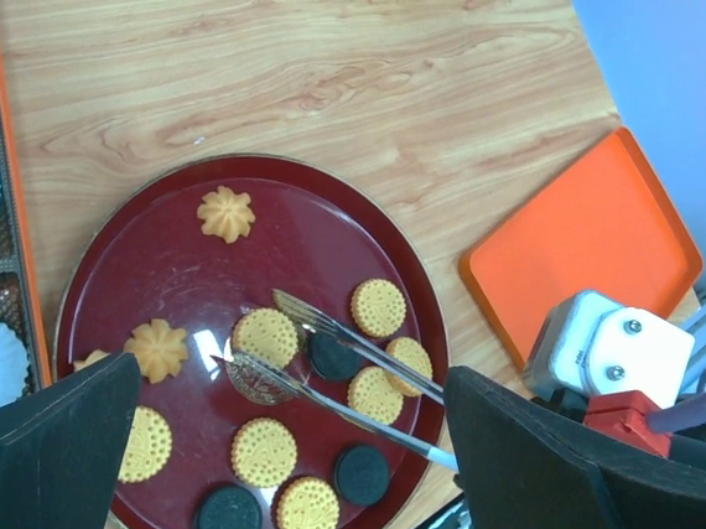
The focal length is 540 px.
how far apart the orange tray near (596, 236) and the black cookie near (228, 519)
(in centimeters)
49.1 centimeters
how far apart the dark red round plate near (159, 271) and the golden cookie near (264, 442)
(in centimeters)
14.2 centimeters
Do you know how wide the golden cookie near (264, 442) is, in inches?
1.8 inches
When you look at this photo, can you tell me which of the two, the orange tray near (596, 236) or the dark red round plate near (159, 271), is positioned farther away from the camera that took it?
the orange tray
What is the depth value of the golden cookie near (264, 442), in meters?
0.379 meters
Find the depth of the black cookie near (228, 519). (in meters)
0.357 meters
